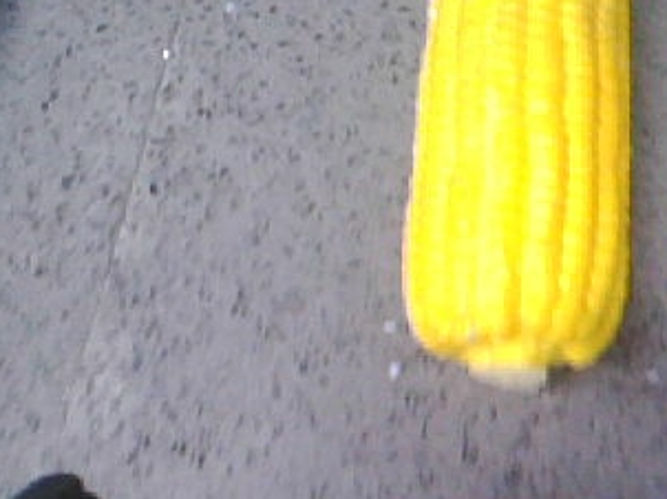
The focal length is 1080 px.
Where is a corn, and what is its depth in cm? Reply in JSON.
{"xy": [522, 162], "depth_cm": 23.8}
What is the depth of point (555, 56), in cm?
24.7
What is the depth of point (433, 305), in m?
0.238
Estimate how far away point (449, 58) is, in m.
0.252
